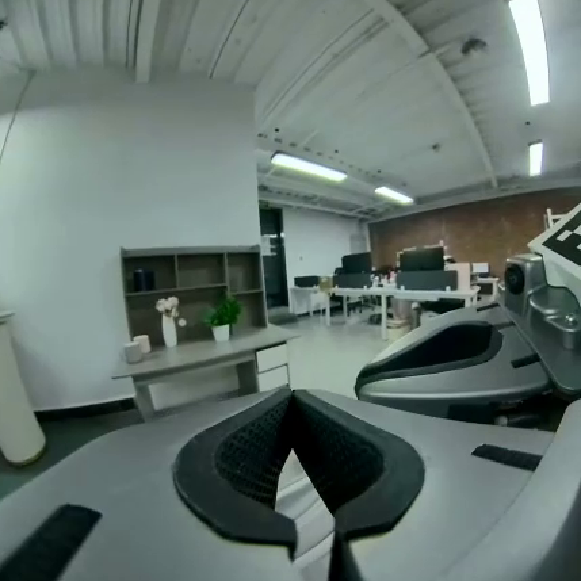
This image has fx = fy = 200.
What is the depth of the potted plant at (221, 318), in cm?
119.5
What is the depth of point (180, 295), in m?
1.250
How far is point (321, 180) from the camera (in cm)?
360.7
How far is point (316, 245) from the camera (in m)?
5.029
